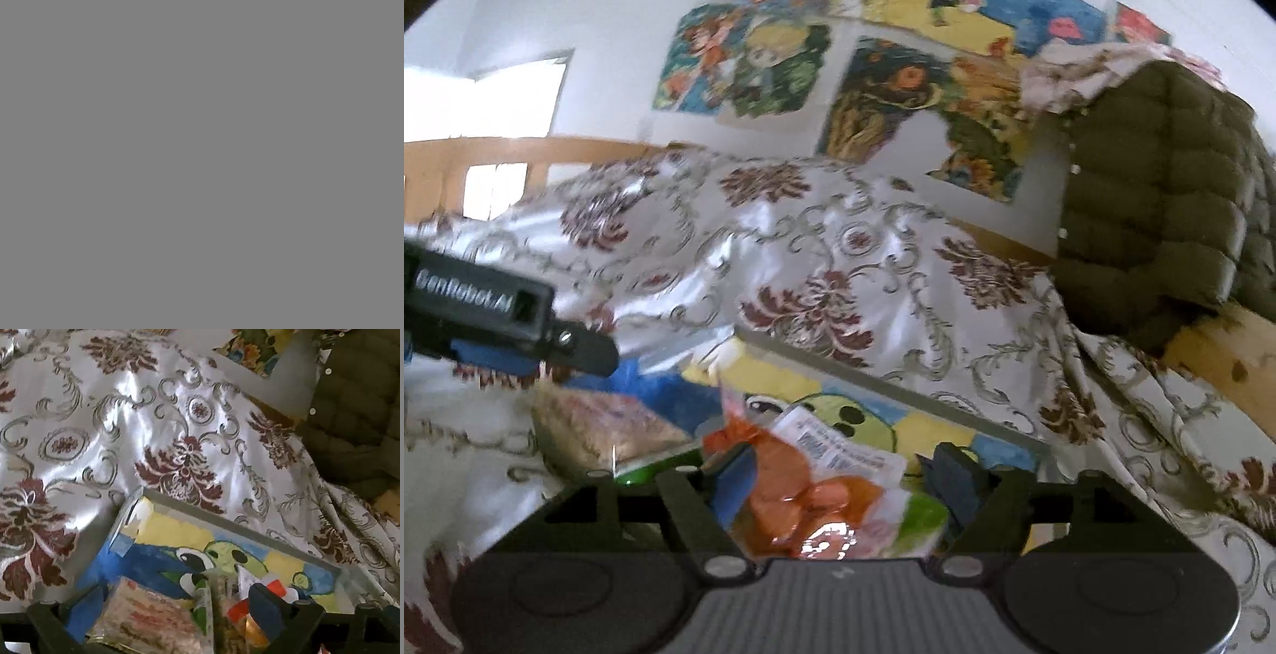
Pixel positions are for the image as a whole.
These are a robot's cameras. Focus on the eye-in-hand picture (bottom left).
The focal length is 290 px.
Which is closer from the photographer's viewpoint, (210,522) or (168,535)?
(168,535)

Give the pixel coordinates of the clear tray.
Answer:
(156, 621)

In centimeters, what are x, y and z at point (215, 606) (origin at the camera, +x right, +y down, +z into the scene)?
(1.6, 10.5, 25.6)

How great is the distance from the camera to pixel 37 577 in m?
0.19

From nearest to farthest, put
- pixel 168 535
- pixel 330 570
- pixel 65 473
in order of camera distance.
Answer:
1. pixel 65 473
2. pixel 168 535
3. pixel 330 570

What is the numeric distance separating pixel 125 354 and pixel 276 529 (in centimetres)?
44.2

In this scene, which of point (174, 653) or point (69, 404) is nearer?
point (174, 653)

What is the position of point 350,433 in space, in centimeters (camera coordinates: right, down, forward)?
(42.6, -16.9, 74.3)

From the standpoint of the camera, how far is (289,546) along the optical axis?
42.9 cm

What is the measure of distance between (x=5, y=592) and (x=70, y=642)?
14.8 cm

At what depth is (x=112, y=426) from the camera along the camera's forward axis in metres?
0.41

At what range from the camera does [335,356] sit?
29.83 inches

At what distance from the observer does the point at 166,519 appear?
38.1 centimetres

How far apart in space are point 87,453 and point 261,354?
0.84 meters

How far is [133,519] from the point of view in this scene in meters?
0.34

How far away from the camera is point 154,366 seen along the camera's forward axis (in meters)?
0.55

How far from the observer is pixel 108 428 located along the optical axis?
40.6 cm

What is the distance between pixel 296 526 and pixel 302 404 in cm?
70.5
